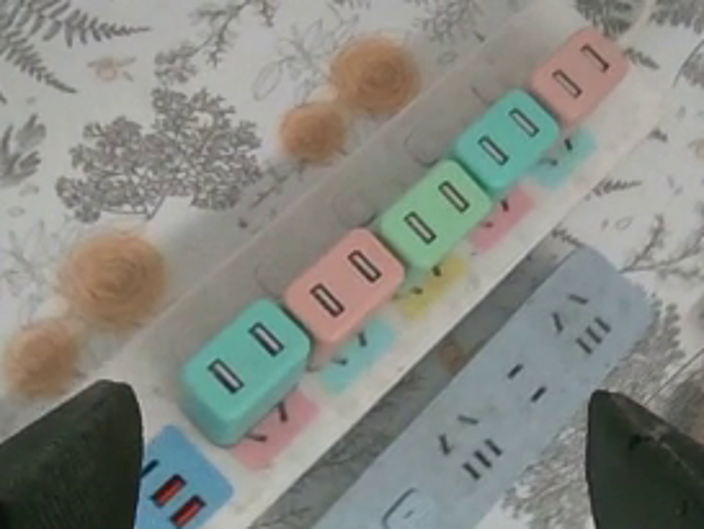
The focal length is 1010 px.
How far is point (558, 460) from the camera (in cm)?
41.8
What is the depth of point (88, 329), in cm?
39.5
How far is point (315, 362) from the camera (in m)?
0.356
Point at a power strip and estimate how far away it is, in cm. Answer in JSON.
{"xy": [220, 486], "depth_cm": 35.7}
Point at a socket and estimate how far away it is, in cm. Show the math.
Location: (426, 491)
Edge pixels: (435, 397), (519, 473)
Span in the image = √((519 - 435)² + (473 - 397)²) = 113 px
True span ≈ 4.3 cm
Depth = focal length × true span / span in the image = 1010 × 4.3 / 113 = 38.4 cm
